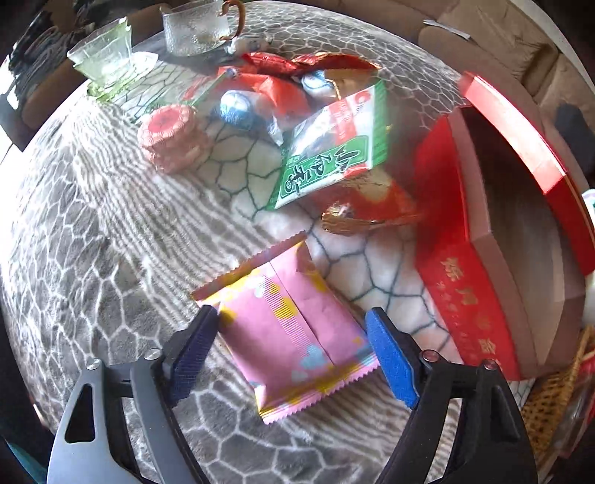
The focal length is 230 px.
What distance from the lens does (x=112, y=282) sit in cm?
12.7

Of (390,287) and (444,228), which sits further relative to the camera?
(390,287)

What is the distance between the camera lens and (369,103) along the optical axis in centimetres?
10.1

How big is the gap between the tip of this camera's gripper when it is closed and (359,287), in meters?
0.043

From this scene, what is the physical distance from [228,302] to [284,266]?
3.5 centimetres

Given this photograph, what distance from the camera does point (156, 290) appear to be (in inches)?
5.08

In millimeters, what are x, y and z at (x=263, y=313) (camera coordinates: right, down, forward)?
(-15, 33, 112)

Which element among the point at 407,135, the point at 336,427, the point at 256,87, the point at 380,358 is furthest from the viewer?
the point at 407,135

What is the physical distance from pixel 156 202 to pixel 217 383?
131 mm

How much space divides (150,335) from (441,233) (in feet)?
0.642

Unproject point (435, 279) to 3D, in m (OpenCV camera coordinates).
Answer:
(0.094, 0.021, 0.129)

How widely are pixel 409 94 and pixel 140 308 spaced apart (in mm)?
349

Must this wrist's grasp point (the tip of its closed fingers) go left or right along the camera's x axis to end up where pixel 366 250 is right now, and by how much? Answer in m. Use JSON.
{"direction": "right", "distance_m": 0.048}

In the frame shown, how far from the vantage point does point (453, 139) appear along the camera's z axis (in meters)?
0.114

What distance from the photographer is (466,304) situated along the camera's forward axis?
0.108m

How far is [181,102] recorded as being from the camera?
0.527 feet

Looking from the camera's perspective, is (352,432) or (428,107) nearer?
(352,432)

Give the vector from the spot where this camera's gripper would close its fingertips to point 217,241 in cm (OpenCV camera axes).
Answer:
(-4.9, -4.1, 1.2)

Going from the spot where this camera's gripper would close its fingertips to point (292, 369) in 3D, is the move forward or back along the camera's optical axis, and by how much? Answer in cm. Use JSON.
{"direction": "back", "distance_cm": 2.2}

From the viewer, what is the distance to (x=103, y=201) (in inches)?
5.67

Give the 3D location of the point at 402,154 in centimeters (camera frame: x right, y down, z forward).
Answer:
(9.7, -8.2, 17.4)

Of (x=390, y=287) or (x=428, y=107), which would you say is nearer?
(x=390, y=287)

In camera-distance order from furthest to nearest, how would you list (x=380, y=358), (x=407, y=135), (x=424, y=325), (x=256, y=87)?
(x=407, y=135) > (x=256, y=87) > (x=424, y=325) > (x=380, y=358)

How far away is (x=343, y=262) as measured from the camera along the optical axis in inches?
5.61

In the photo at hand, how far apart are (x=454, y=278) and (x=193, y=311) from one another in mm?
160

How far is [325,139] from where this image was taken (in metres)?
0.117

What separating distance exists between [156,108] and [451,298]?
0.300 m
